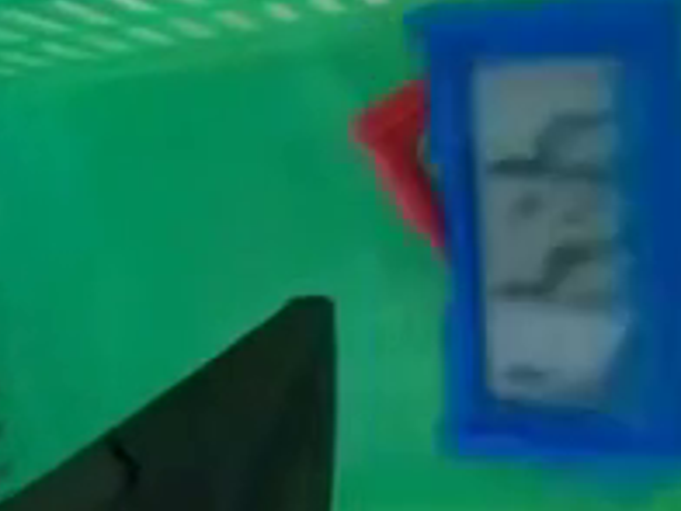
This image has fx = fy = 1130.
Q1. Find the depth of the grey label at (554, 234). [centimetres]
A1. About 15.5 cm.

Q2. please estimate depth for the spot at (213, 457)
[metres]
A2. About 0.075 m.

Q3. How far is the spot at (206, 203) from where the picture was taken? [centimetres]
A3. About 19.5 cm.

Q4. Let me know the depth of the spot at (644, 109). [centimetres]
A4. About 14.4 cm.

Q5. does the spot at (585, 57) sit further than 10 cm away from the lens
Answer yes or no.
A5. Yes.

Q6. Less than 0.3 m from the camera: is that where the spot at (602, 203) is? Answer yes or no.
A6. Yes.

